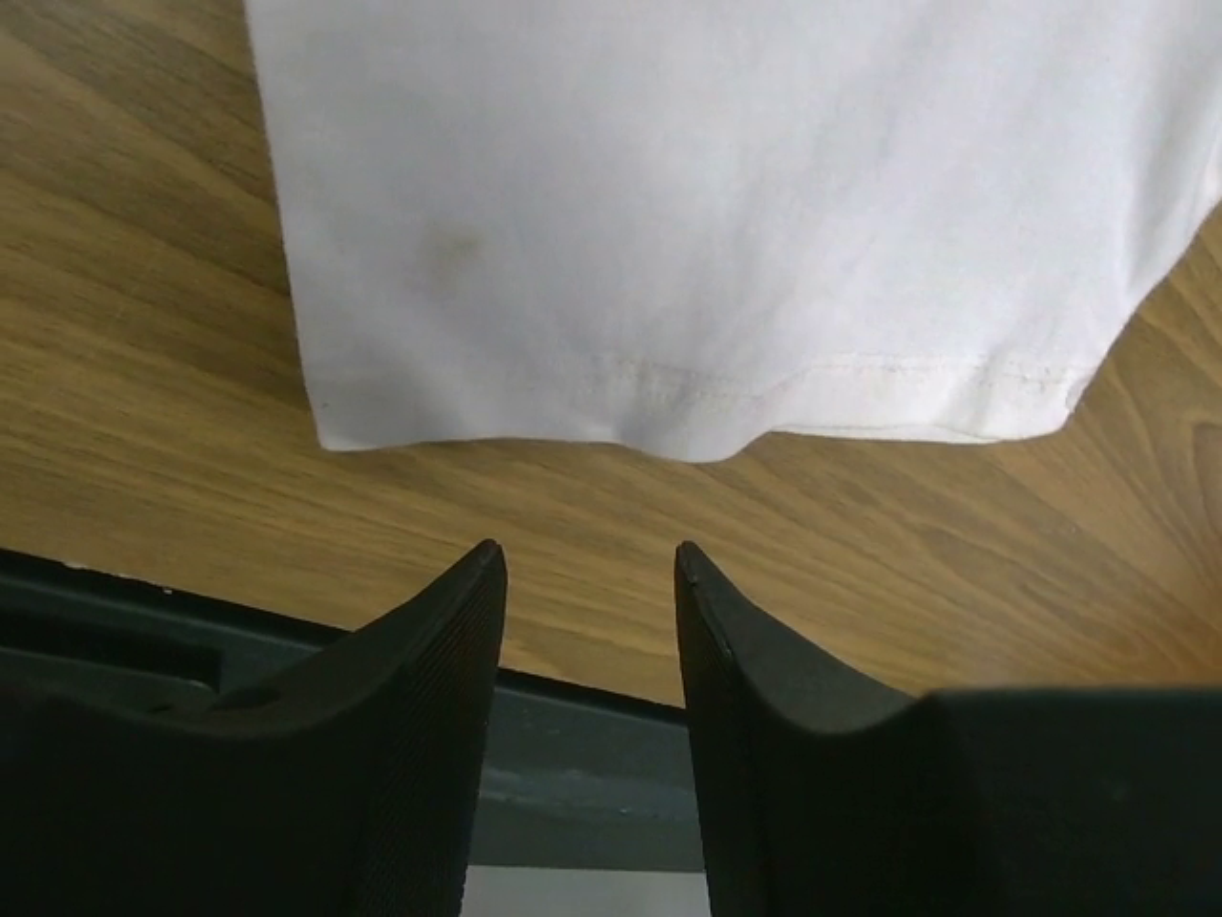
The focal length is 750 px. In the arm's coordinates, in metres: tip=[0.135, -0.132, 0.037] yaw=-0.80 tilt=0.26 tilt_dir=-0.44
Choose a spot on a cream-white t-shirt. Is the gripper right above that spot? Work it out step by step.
Cream-white t-shirt: pixel (726, 191)
Spot straight below the gripper: (555, 459)
Error right in the image ≈ 0.034 m
Error up in the image ≈ 0.061 m
Image right, in the arm's axes = (cos(yaw), sin(yaw)) = (cos(-0.80), sin(-0.80)) = (0.697, -0.717)
Image up, in the arm's axes = (-sin(yaw), cos(yaw)) = (0.717, 0.697)
Move = error right × image right + error up × image up = 0.034 × (0.697, -0.717) + 0.061 × (0.717, 0.697) = (0.067, 0.018) m
Target = tip + move = (0.135, -0.132) + (0.067, 0.018) = (0.202, -0.114) m
Length of the move = √(0.067² + 0.018²) = 0.069 m
Lined up (within 0.02 m)? 0.069 ≥ 0.02, so no
